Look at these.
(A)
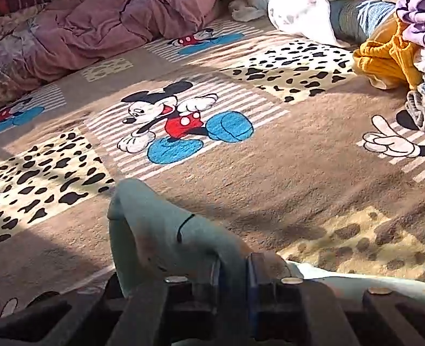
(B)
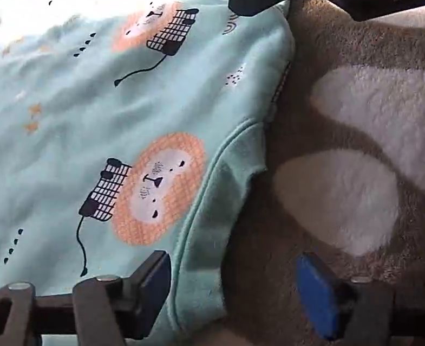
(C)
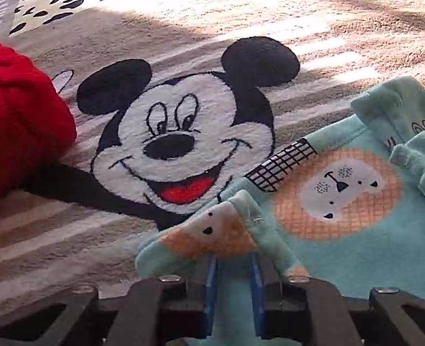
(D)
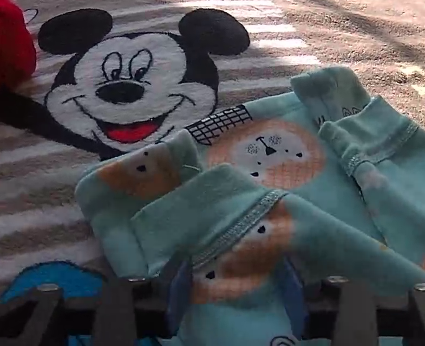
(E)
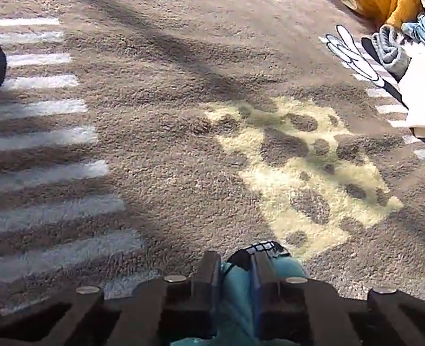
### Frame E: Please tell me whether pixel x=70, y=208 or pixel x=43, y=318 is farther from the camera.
pixel x=70, y=208

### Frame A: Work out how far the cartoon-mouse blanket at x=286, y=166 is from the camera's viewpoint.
561 mm

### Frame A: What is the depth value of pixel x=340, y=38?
894 mm

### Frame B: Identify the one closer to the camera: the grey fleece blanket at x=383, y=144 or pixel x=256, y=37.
the grey fleece blanket at x=383, y=144

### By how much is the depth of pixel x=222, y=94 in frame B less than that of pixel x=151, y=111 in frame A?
587 mm

